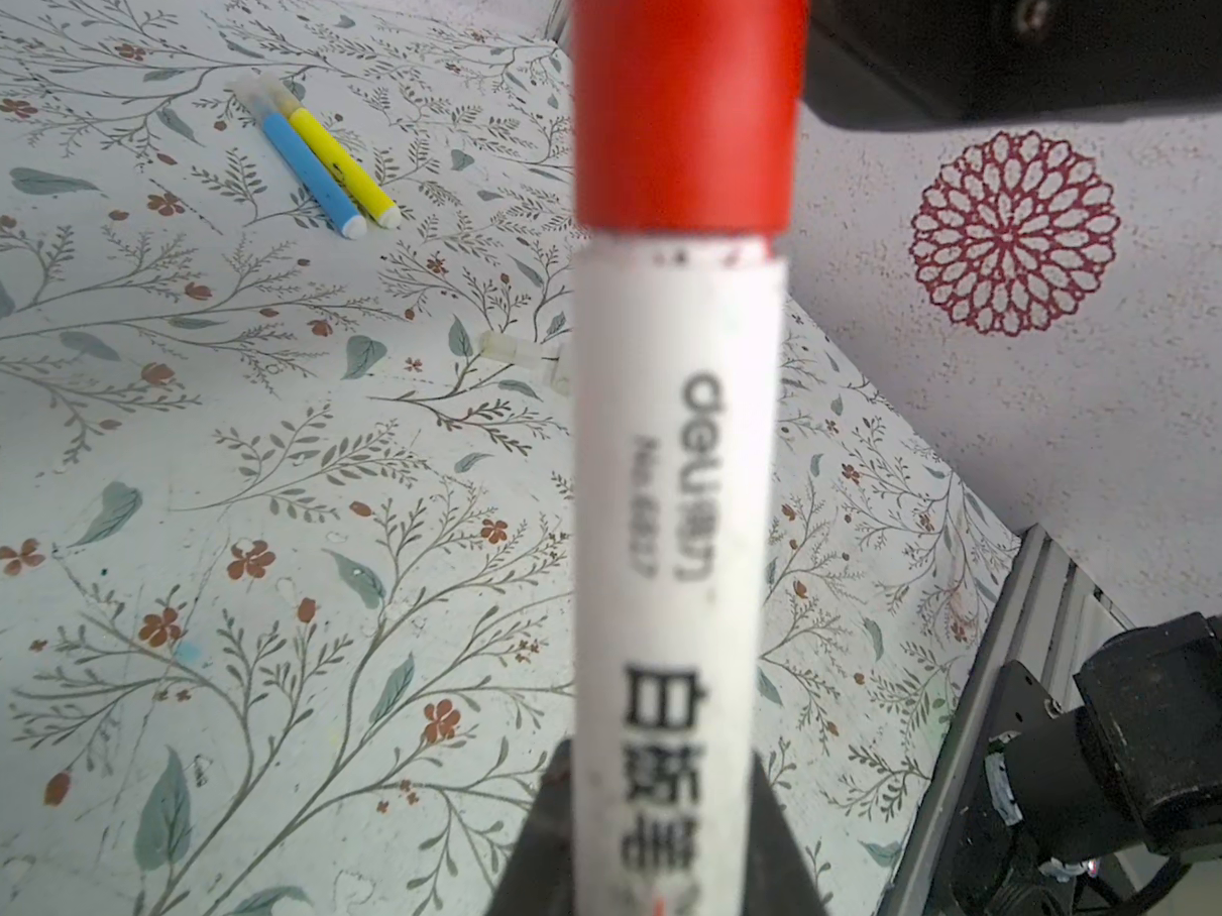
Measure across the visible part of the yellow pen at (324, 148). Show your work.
Physical span ≈ 12.7 cm
Edge pixels: (263, 82), (393, 223)
Apparent span = √((393 - 263)² + (223 - 82)²) = 192 px
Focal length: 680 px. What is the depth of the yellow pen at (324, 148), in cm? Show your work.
Distance from the camera = focal length × physical span / apparent span = 680 × 12.7 / 192 = 45.0 cm
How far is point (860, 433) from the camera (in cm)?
58.8
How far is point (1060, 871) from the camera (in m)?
0.366
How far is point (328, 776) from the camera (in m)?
0.239
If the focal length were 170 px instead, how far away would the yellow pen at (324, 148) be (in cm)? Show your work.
Distance from the camera = focal length × physical span / apparent span = 170 × 12.7 / 192 = 11.2 cm
